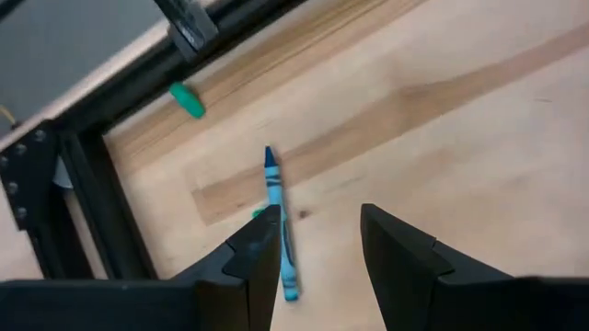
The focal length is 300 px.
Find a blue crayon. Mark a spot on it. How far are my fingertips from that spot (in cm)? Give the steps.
Where the fingertips would meet: pixel (324, 220), depth ≈ 11.0 cm
Blue crayon: pixel (271, 166), depth ≈ 17.6 cm
Ahead = object depth - fingertip depth = 17.6 - 11.0 = 6.6 cm
Right of the fingertips ≈ -2.5 cm
Down from the fingertips ≈ -2.0 cm
Straight-line distance = sqrt(ahead^2 + right^2 + down^2) = sqrt(6.6^2 + (-2.5)^2 + (-2.0)^2) = 7.3 cm
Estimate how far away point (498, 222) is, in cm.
15.0
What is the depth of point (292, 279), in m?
0.177
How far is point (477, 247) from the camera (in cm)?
15.3
